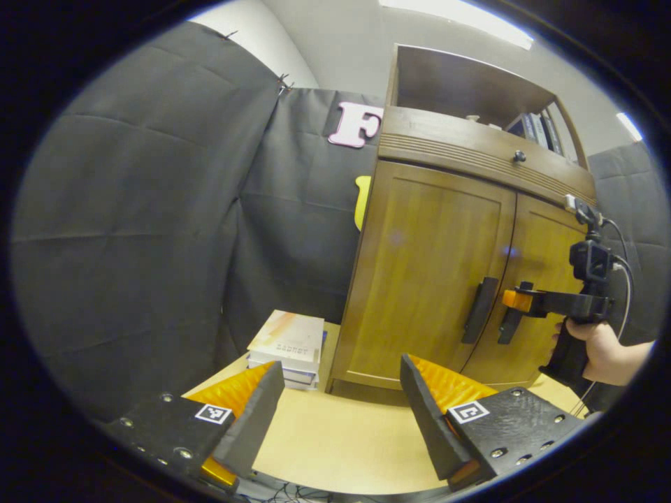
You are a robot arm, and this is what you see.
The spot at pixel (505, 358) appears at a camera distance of 30.8 centimetres.
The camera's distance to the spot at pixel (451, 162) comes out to 28.8 centimetres.
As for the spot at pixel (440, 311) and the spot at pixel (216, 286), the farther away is the spot at pixel (216, 286).
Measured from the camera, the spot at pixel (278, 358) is 46.7 centimetres away.
